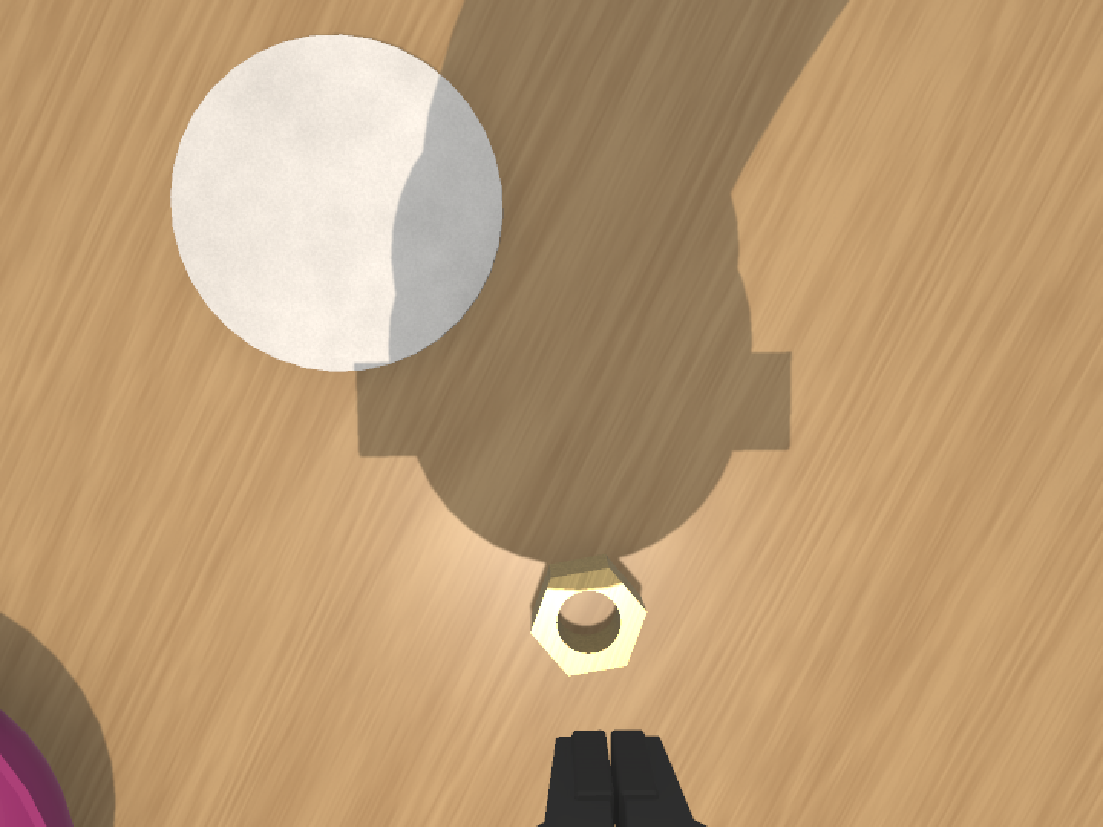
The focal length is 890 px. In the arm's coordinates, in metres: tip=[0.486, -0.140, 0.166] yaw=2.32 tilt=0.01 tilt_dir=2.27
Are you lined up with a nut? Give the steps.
Nut: pixel (602, 642)
Going straight down, the gripper lands at: (579, 581)
Gap right in the picture ≈ 0.006 m
Gap up in the picture ≈ -0.017 m
Picture right, in the arm's axes = (cos(yaw), sin(yaw)) = (cos(2.32), sin(2.32)) = (-0.681, 0.732)
Picture up, in the arm's axes = (-sin(yaw), cos(yaw)) = (-0.732, -0.681)
Move = gap right * picture right + gap up * picture up = 0.006 * (-0.681, 0.732) + (-0.017) * (-0.732, -0.681) = (0.008, 0.016) m
Target = tip + move = (0.486, -0.140) + (0.008, 0.016) = (0.494, -0.124) m
Distance to move = sqrt(0.008^2 + 0.016^2) = 0.018 m
Lined up (within 0.02 m)? 0.018 < 0.02, so yes
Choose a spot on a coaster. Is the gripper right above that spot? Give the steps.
Coaster: pixel (336, 202)
Going straight down, the gripper lands at: (579, 581)
Gap right in the picture ≈ -0.075 m
Gap up in the picture ≈ 0.124 m
Picture right, in the arm's axes = (cos(yaw), sin(yaw)) = (cos(2.32), sin(2.32)) = (-0.681, 0.732)
Picture up, in the arm's axes = (-sin(yaw), cos(yaw)) = (-0.732, -0.681)
Move = gap right * picture right + gap up * picture up = -0.075 * (-0.681, 0.732) + 0.124 * (-0.732, -0.681) = (-0.040, -0.139) m
Target = tip + move = (0.486, -0.140) + (-0.040, -0.139) = (0.446, -0.279) m
Distance to move = sqrt((-0.040)^2 + (-0.139)^2) = 0.145 m
Lined up (within 0.02 m)? 0.145 >= 0.02, so no
